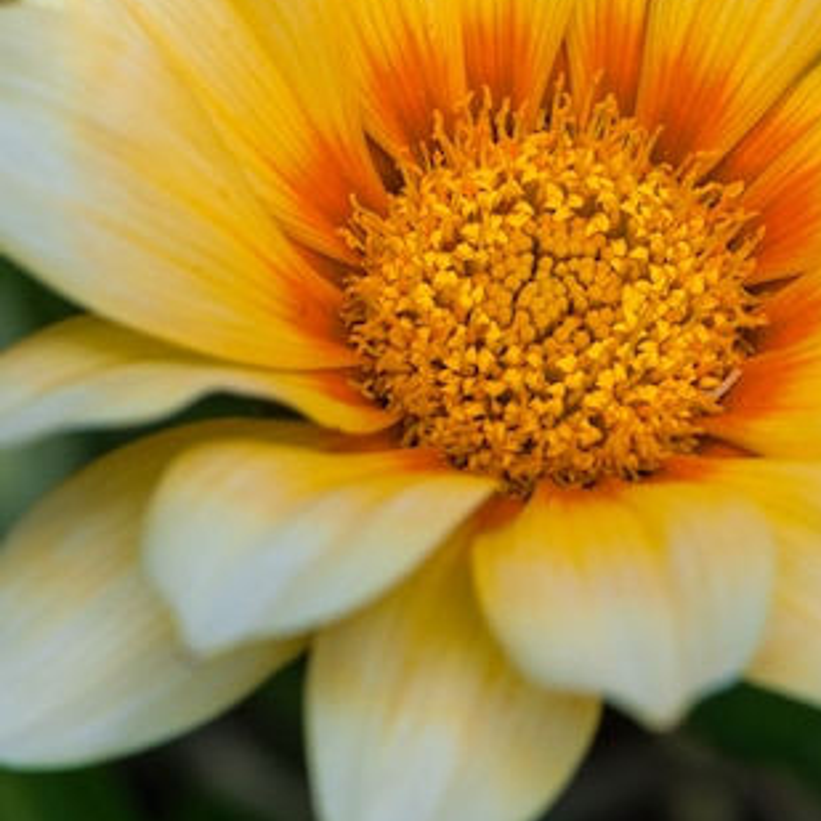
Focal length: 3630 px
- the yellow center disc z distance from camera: 7.8 inches
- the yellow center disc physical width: 0.9 inches
